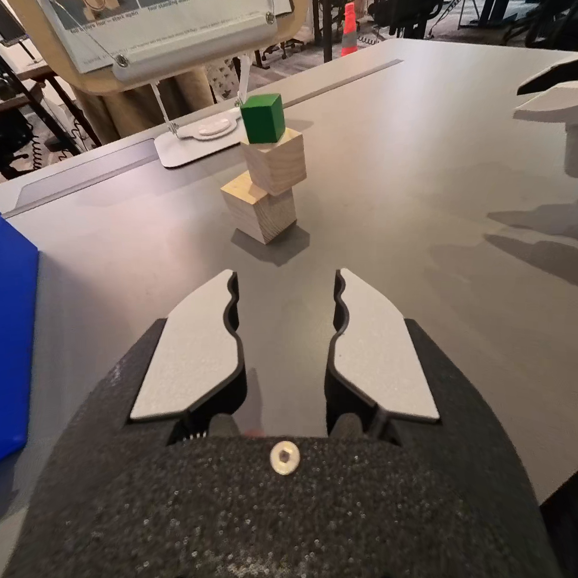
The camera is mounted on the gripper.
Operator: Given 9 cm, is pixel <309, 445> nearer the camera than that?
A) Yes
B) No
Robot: A) Yes
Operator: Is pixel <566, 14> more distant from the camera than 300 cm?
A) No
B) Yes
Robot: A) No
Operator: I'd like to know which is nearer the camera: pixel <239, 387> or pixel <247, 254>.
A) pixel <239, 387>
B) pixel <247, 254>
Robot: A) pixel <239, 387>
